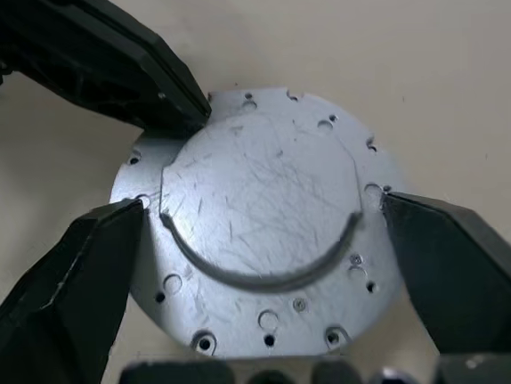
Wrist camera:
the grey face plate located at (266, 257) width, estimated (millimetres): 67
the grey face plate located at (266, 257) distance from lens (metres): 0.09
